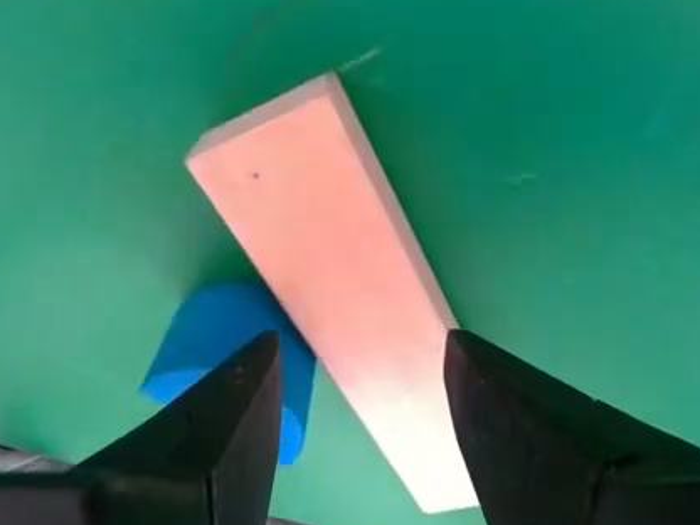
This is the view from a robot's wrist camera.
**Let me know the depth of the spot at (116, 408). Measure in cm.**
18.0 centimeters

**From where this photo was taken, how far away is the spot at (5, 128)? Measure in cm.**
11.3 centimeters

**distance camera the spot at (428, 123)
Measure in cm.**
10.9 centimeters

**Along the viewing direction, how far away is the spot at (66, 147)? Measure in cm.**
11.5 centimeters

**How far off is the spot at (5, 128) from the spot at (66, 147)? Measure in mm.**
14 millimeters

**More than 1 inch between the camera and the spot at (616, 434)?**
Yes

